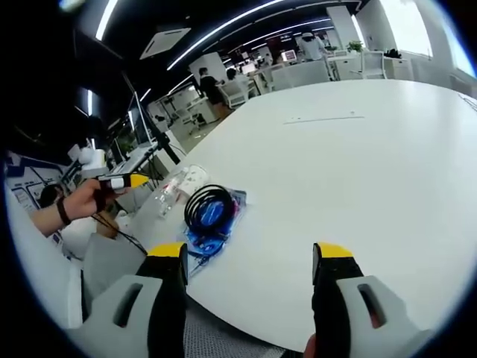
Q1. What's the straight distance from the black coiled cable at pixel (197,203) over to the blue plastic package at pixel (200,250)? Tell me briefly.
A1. The distance is about 4.6 in.

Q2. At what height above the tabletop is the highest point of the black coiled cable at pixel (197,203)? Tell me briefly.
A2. Its top is 1.5 in up.

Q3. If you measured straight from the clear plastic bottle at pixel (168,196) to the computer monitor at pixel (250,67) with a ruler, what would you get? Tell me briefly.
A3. 150.4 in or so.

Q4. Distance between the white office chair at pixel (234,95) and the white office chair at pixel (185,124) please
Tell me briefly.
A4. That's roughly 85.2 in.

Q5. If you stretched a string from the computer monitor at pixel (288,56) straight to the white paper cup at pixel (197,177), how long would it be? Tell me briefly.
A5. I get 137.9 in.

